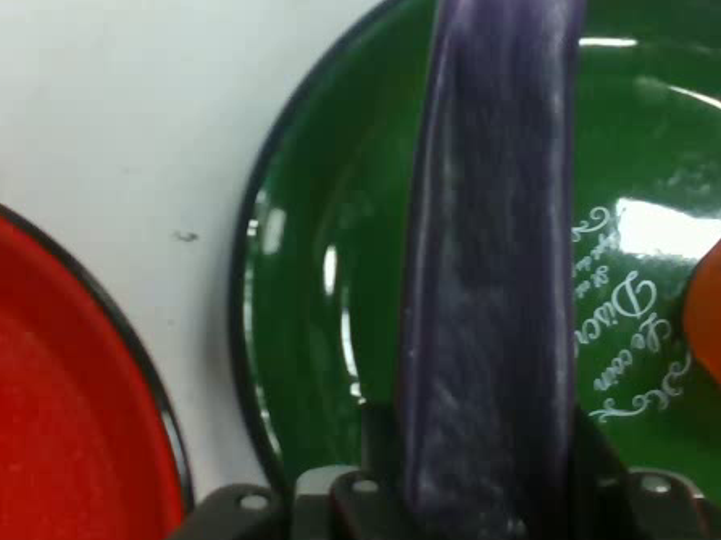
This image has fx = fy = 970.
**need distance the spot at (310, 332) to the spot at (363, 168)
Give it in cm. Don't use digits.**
Five centimetres

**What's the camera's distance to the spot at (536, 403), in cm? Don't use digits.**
Seventeen centimetres

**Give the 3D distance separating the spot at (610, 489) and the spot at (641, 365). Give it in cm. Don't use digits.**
Sixteen centimetres

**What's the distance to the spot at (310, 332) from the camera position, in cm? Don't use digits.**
Twenty-nine centimetres

